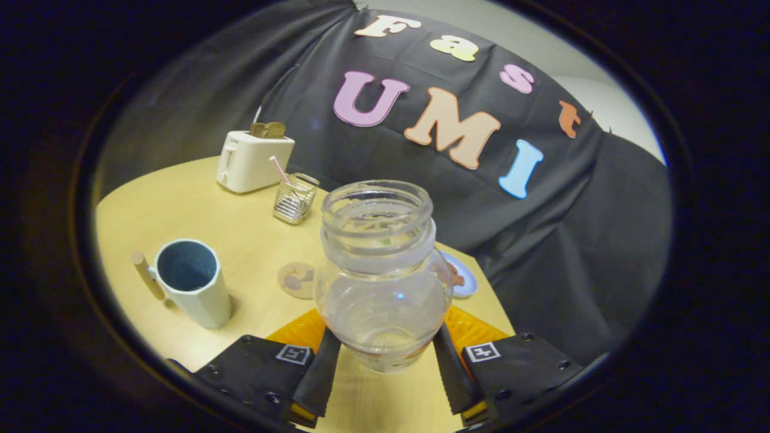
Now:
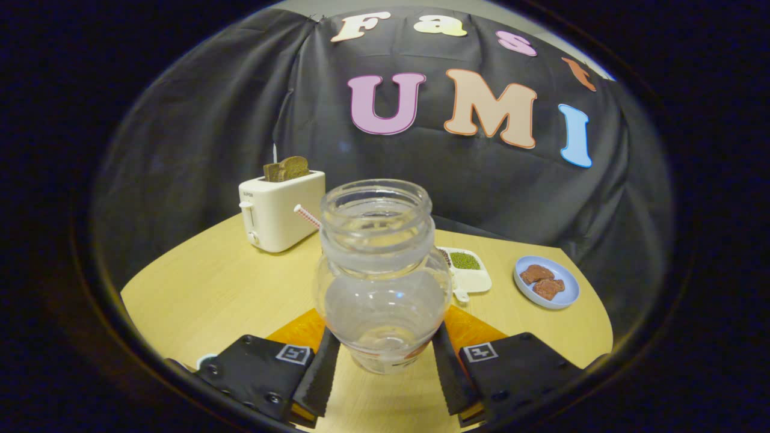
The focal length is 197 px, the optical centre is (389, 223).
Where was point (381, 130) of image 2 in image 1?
[353, 120]
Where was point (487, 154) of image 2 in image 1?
[432, 164]
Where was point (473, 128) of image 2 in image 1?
[427, 140]
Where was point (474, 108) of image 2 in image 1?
[436, 124]
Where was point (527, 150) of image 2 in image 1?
[469, 170]
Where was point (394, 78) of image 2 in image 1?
[384, 81]
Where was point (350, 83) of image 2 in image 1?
[347, 74]
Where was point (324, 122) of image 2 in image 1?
[310, 100]
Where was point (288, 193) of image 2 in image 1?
[264, 148]
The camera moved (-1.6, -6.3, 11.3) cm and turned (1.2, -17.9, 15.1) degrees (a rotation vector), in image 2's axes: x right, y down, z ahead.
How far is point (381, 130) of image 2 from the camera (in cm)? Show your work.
Same point in image 1: (353, 120)
Lens distortion: too large to triangulate
Depth by eye ~ 67.3 cm
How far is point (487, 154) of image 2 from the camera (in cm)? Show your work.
Same point in image 1: (432, 164)
Lens distortion: too large to triangulate
Depth by eye ~ 57.9 cm
